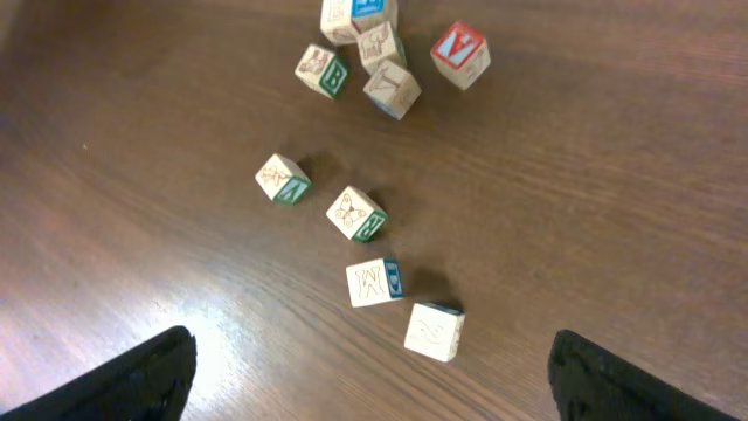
The separation between the fingertips and the pale block located at <435, 326> measures 165 millimetres.
